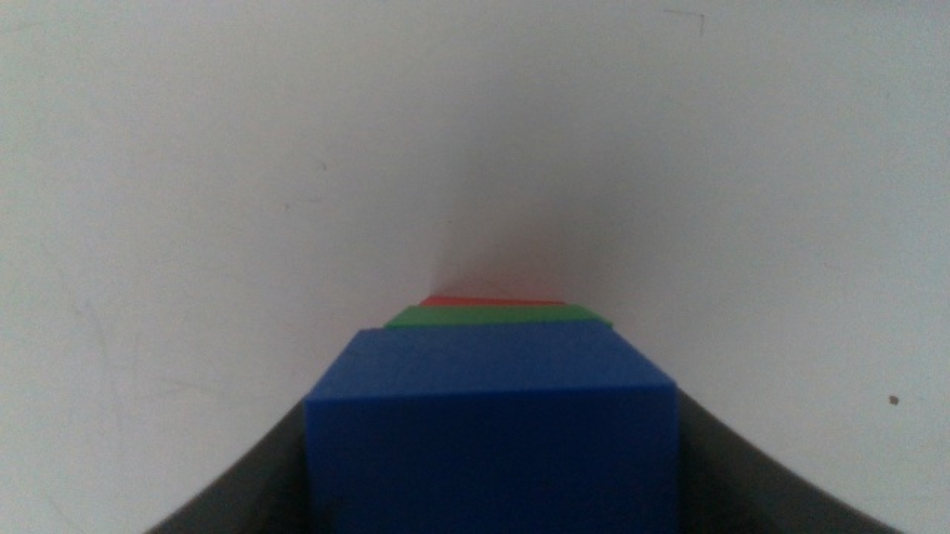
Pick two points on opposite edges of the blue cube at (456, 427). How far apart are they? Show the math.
Real size ≈ 5.5 cm
Endpoints: (306, 427), (676, 427)
Apparent size = 676 - 306 = 370 px
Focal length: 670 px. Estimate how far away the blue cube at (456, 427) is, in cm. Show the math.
Distance = focal length · real size / apparent size = 670 · 5.5 / 370 = 10.0 cm
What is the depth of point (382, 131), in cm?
24.2
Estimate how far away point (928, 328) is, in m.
0.25
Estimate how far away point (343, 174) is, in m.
0.24
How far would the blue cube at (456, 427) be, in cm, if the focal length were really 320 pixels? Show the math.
Distance = focal length · real size / apparent size = 320 · 5.5 / 370 = 4.8 cm
